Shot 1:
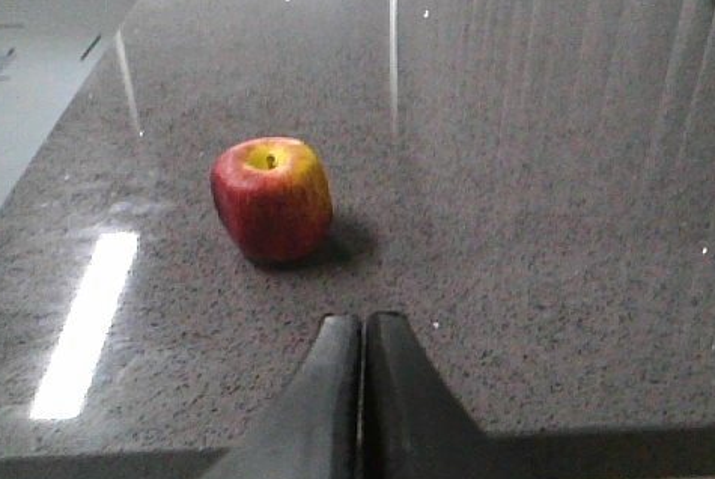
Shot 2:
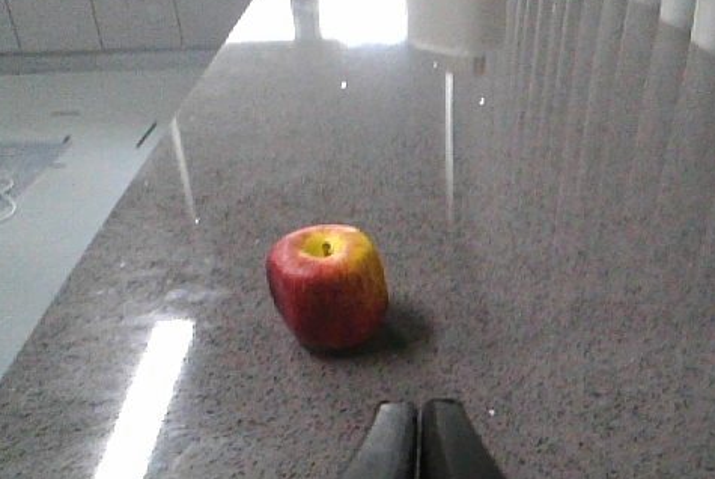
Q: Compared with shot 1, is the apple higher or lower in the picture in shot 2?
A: lower
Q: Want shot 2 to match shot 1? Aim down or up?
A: down
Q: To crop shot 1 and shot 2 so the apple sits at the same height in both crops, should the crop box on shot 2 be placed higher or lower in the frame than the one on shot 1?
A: lower
